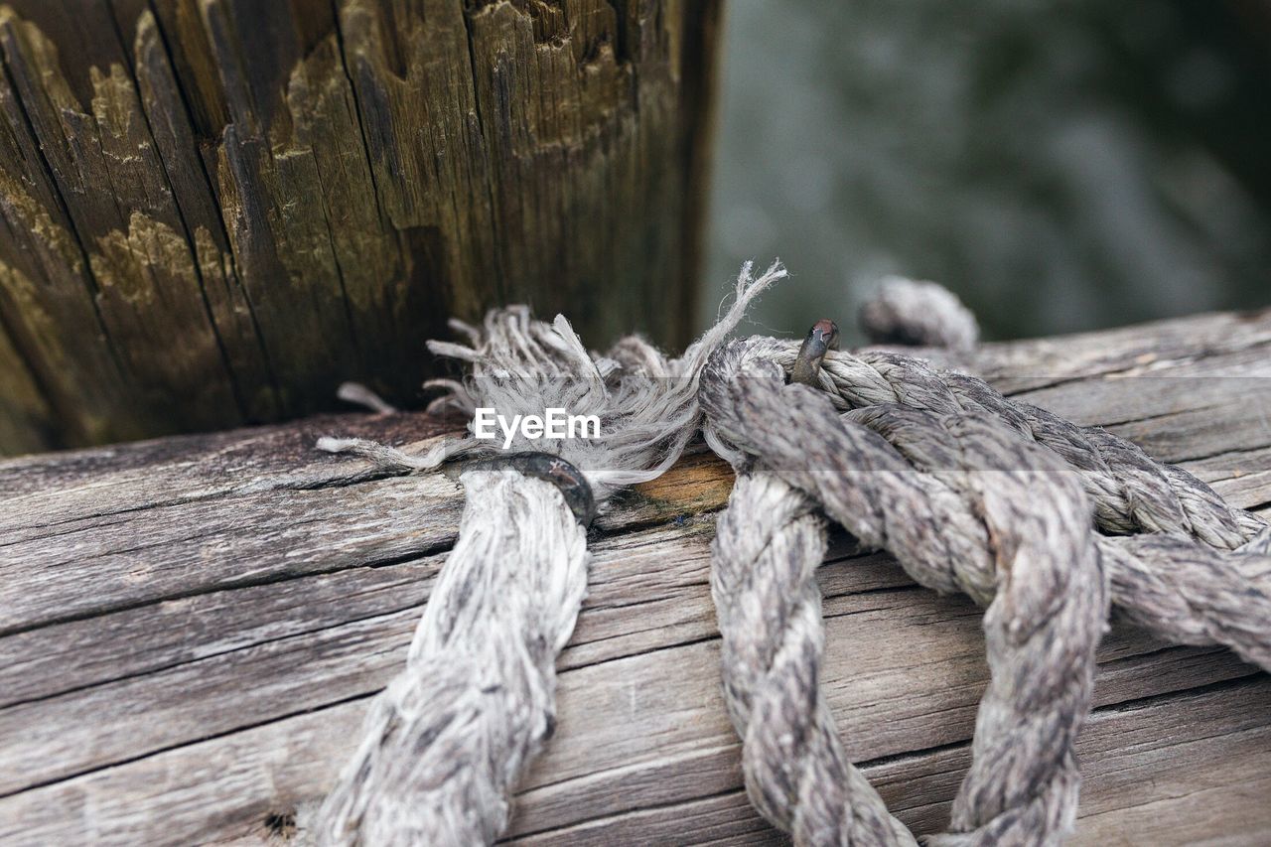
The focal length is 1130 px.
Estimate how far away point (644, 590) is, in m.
0.230
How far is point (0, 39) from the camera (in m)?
0.228
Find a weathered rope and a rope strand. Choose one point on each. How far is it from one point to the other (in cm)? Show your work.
Weathered rope: pixel (509, 575), depth ~ 22.5 cm
Rope strand: pixel (942, 551), depth ~ 21.7 cm
Difference in the image plane ~ 8.4 cm
Depth difference = 22.5 - 21.7 = 0.8 cm
Straight-line distance = sqrt(difference in the image plane**2 + depth difference**2) = sqrt(8.4**2 + 0.8**2) = 8.4 cm
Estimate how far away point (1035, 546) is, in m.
0.211
